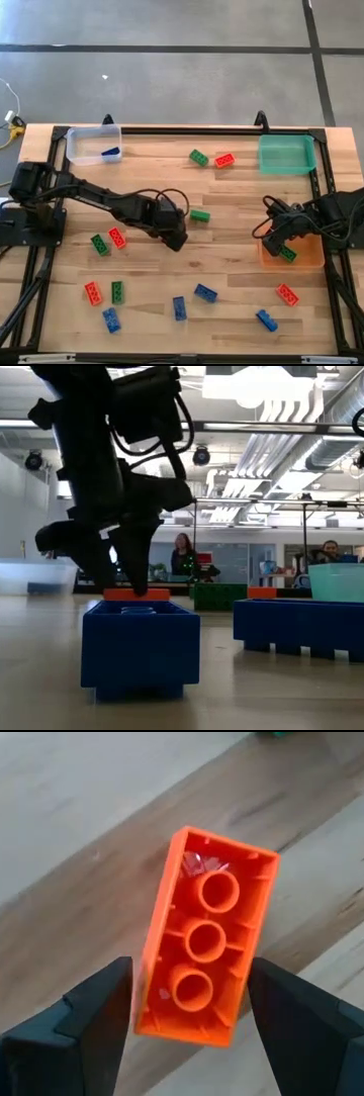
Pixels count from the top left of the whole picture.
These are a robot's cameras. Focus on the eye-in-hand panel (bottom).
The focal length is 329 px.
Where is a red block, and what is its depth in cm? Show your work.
Position in the image: (206, 934)
Opposite edges: (175, 1039), (228, 839)
Apparent size = √((228 - 175)² + (1039 - 839)²) = 207 px
Real size ≈ 6.3 cm
Depth = focal length · real size / apparent size = 329 · 6.3 / 207 = 10.0 cm
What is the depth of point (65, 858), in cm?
11.7
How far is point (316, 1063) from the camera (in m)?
0.068
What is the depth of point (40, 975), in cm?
12.0
